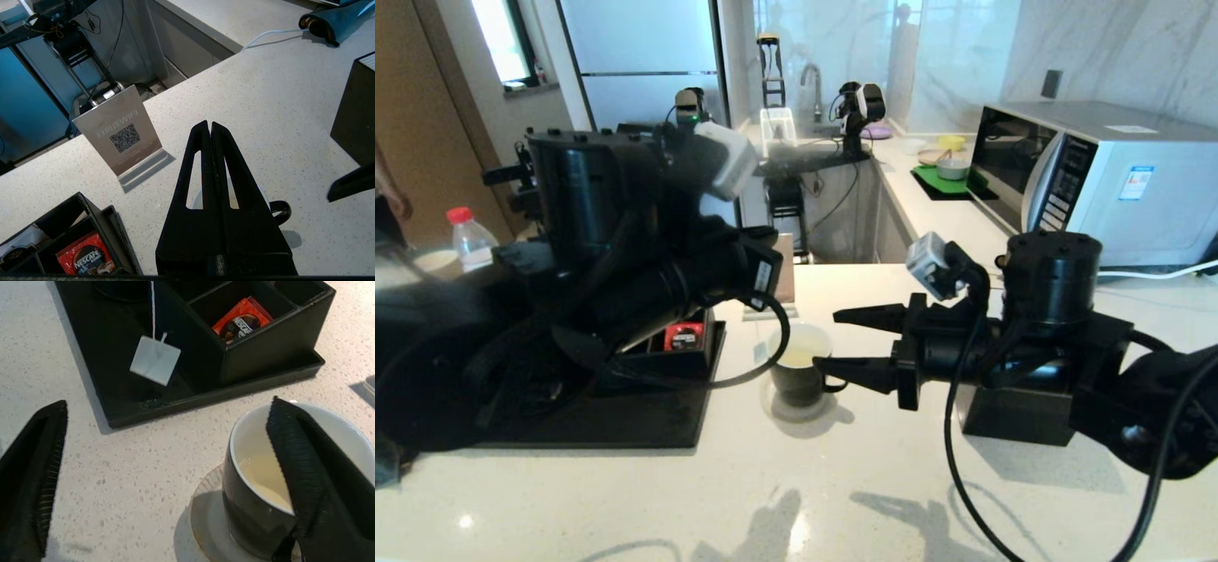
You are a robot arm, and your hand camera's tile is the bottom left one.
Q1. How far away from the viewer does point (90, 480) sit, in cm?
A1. 34.5 centimetres

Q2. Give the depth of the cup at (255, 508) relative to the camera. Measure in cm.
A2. 24.7 centimetres

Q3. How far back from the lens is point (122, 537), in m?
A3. 0.313 metres

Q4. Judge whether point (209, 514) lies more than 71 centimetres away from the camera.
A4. no

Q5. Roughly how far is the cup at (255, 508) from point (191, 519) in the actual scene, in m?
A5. 0.093 metres

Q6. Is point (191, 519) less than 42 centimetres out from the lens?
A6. yes

